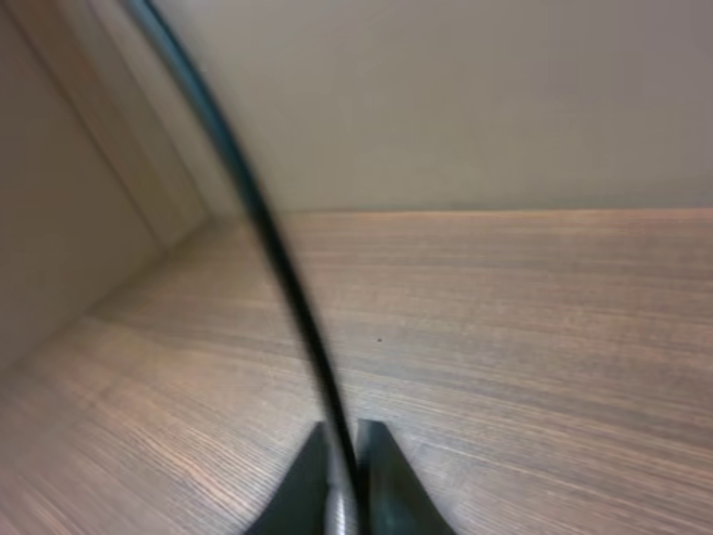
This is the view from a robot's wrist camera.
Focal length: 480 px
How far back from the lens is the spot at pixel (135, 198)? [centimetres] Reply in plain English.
That's 77.8 centimetres.
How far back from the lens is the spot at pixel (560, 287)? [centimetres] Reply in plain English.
That's 38.2 centimetres.
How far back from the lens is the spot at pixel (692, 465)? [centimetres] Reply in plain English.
That's 24.2 centimetres.
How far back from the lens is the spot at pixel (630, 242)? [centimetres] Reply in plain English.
That's 39.2 centimetres.
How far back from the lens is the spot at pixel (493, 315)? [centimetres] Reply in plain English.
That's 38.5 centimetres.
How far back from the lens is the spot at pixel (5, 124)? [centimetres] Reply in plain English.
That's 64.7 centimetres.
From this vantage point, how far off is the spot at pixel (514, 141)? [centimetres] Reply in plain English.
Its depth is about 46.7 centimetres.
